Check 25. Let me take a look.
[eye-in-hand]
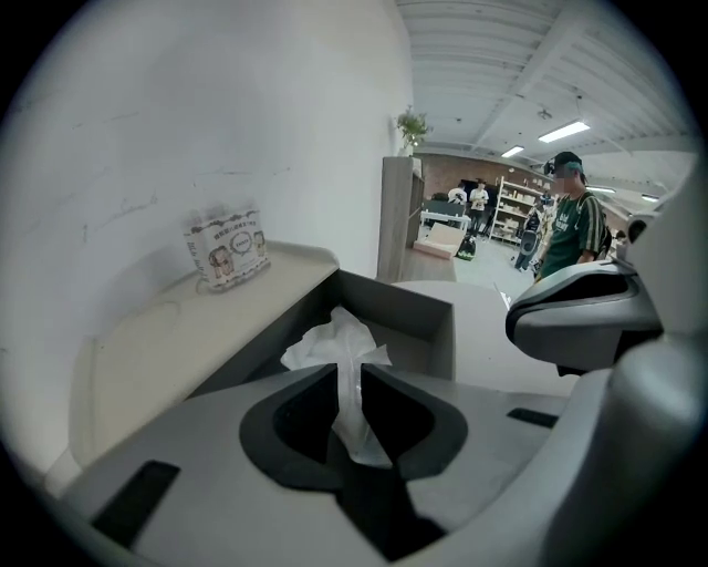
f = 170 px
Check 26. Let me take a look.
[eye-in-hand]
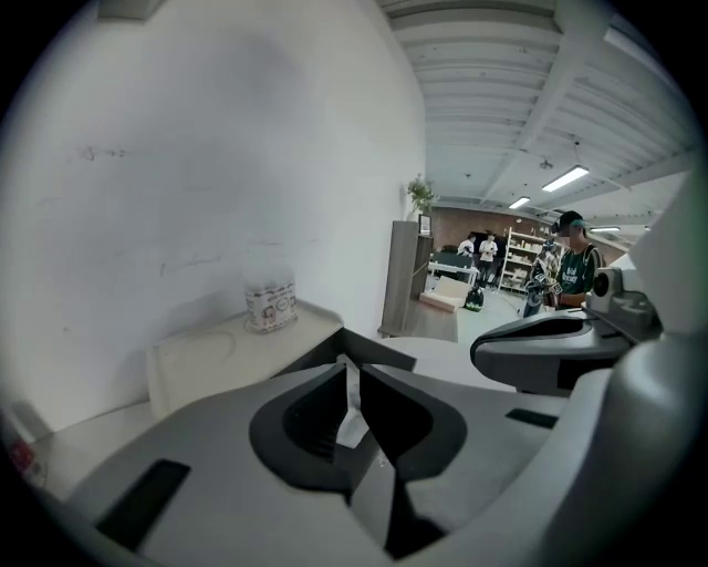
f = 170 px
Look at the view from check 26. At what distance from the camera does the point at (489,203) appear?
Approximately 141.6 inches.
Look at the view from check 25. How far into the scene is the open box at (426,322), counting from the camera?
Approximately 6.2 inches.
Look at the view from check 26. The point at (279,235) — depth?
Approximately 11.6 inches.
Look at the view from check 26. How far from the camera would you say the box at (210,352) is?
Approximately 5.9 inches.
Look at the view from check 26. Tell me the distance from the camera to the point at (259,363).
Approximately 6.1 inches.
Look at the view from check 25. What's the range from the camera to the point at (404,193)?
Approximately 26.4 inches.
